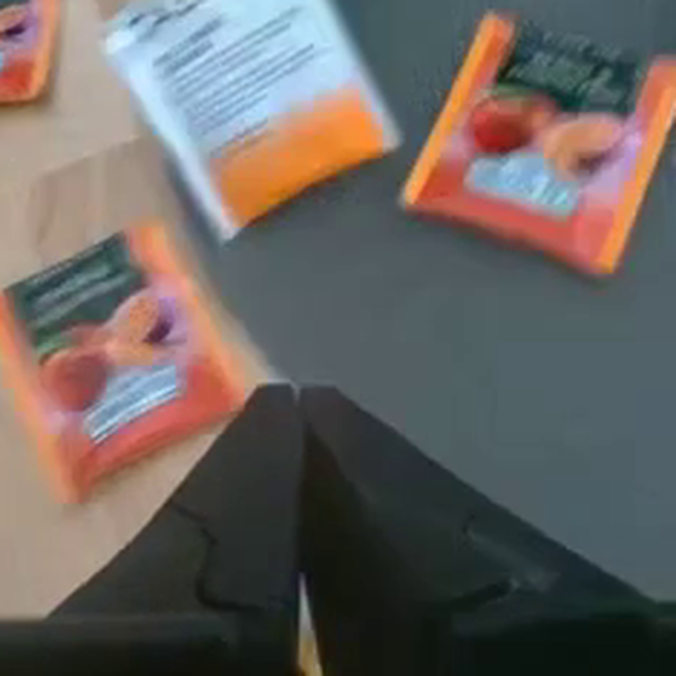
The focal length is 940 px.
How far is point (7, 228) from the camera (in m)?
0.322
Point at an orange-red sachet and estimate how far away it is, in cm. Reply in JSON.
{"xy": [556, 119], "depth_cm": 28.8}
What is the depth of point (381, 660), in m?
0.074
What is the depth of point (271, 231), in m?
0.297
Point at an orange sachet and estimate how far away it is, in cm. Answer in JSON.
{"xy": [122, 372], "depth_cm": 28.3}
